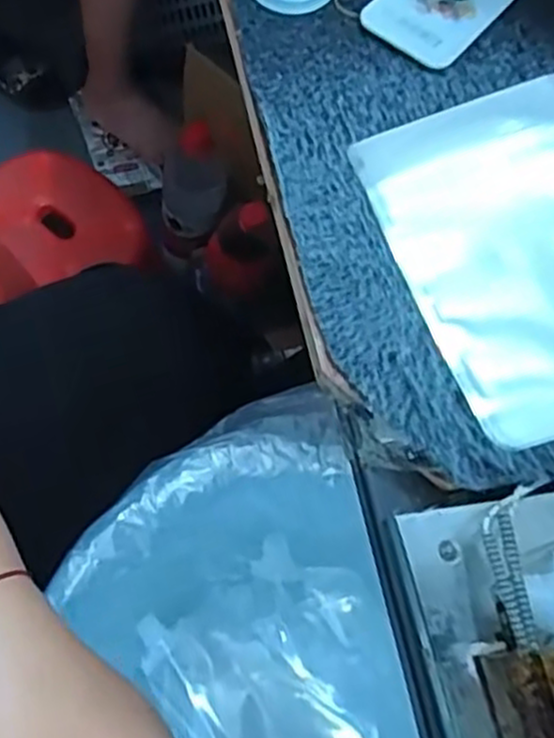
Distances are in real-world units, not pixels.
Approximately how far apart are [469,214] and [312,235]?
8.9cm

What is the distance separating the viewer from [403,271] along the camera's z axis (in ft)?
1.402

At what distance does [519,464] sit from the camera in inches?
15.42

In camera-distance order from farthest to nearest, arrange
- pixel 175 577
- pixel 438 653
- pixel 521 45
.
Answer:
pixel 175 577 → pixel 521 45 → pixel 438 653

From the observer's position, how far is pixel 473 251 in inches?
17.11

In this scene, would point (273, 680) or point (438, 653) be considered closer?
point (438, 653)

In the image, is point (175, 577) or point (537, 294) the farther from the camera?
point (175, 577)

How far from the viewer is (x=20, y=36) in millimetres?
1269

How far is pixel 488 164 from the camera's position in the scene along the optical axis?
0.439 metres

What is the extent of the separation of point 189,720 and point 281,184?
39.7 cm

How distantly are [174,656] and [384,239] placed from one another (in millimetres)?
353

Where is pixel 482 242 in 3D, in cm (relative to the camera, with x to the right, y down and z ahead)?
(11.1, -7.3, 43.6)

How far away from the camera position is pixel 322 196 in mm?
432

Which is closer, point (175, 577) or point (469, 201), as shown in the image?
point (469, 201)

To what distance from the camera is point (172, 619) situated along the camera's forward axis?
0.625 meters

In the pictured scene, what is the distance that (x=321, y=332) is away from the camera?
0.406 m

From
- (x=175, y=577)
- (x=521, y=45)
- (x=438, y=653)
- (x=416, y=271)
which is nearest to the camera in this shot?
(x=438, y=653)

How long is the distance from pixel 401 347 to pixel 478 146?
13.0 centimetres

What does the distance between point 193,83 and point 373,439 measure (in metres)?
0.682

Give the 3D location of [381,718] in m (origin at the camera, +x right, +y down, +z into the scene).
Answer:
(0.069, 0.244, 0.634)

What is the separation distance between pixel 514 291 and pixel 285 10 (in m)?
0.225

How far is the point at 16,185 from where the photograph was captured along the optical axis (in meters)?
0.989

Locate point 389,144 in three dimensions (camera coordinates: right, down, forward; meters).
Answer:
(0.066, -0.134, 0.443)
